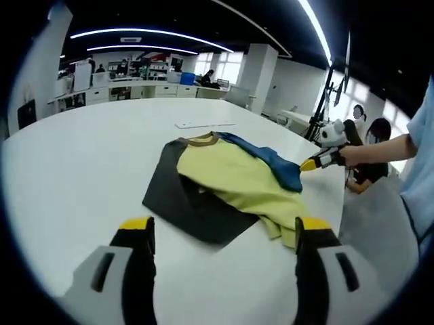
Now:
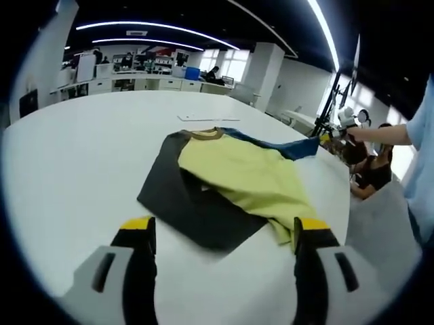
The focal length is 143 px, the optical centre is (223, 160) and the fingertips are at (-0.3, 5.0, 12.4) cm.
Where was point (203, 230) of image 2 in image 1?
[201, 227]
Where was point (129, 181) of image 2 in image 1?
[133, 187]
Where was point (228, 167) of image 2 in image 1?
[223, 171]
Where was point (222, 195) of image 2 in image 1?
[217, 196]
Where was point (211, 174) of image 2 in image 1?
[207, 178]
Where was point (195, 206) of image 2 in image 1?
[194, 207]
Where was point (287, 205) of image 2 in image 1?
[278, 203]
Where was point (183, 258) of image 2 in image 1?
[184, 252]
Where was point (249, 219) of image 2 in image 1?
[242, 217]
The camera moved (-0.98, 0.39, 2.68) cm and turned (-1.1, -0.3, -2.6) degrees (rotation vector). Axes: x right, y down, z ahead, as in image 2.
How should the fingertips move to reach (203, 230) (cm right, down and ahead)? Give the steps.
Same point in image 1: (201, 227)
Lens distortion: small
With the camera's turn undone = (201, 227) rotated by (1.1, 0.3, 2.6) degrees = (199, 223)
Shift in y = 223 - 230 = -7 px, too small to triangulate
Depth by eye: about 16.6 cm
Right of the camera: about -2.5 cm
Down from the camera: about 9.0 cm
Offset = (right, down, depth) - fingertips = (-2.5, 9.0, 16.6) - (-0.3, 5.0, 12.4) = (-2.2, 4.0, 4.2) cm
Between the fingers? no
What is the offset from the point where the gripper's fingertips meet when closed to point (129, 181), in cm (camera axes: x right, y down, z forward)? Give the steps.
Same point in image 1: (133, 187)
Lens distortion: too large to triangulate
Depth by eye: about 19.8 cm
Right of the camera: about -15.6 cm
Down from the camera: about 3.5 cm
Offset = (right, down, depth) - fingertips = (-15.6, 3.5, 19.8) - (-0.3, 5.0, 12.4) = (-15.3, -1.5, 7.4) cm
Between the fingers? no
